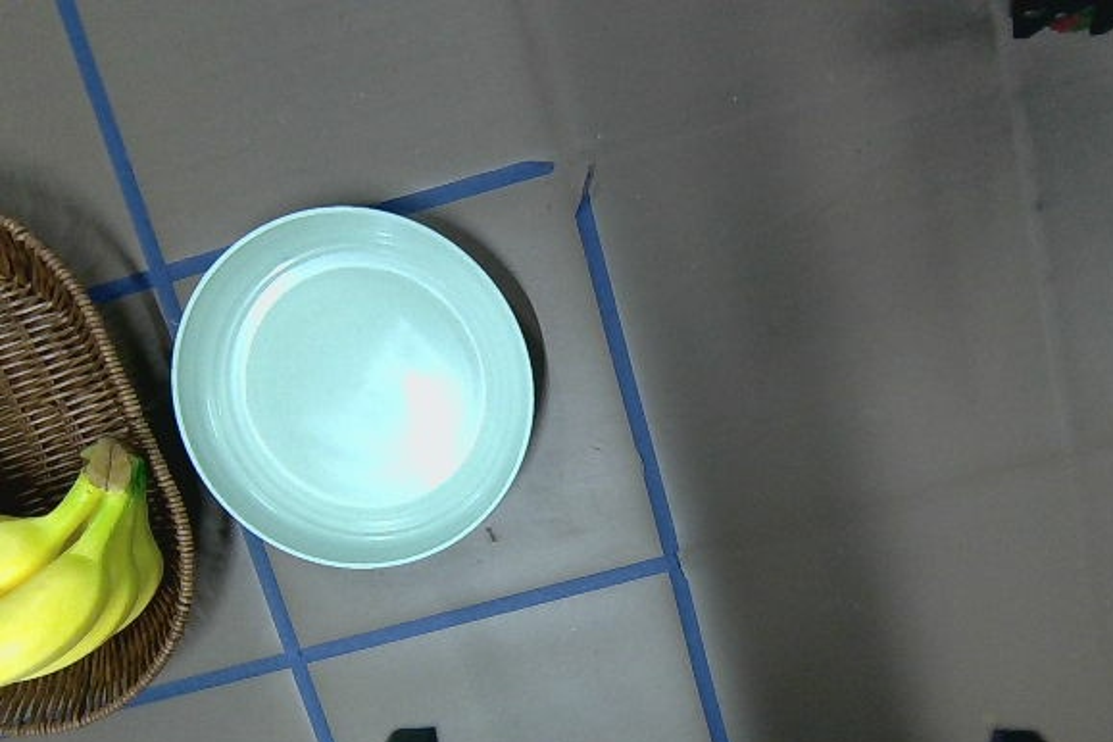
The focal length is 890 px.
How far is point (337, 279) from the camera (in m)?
0.492
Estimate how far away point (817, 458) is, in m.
0.516
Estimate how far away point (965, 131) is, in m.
0.486
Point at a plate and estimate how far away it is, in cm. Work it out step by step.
Position in the image: (352, 379)
Edge pixels: (222, 256), (484, 518)
Size in the image = sqrt((484 - 222)^2 + (518 - 256)^2) = 371 px
True size ≈ 19.6 cm
Depth = focal length * true size / size in the image = 890 * 19.6 / 371 = 47.0 cm
